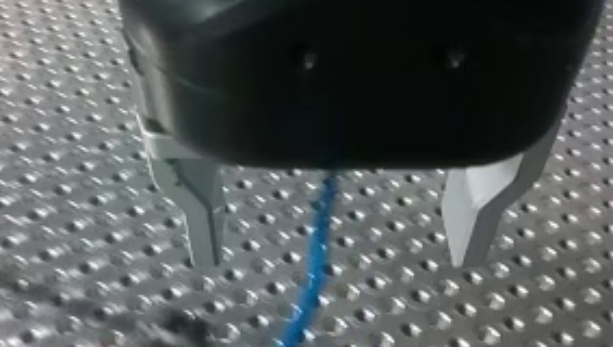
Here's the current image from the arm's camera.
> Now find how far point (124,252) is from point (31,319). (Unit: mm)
50
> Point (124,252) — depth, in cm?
29.4
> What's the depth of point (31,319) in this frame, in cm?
26.1
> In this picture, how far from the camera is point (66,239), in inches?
11.7
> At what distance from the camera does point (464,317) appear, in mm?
277
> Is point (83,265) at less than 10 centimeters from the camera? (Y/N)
N
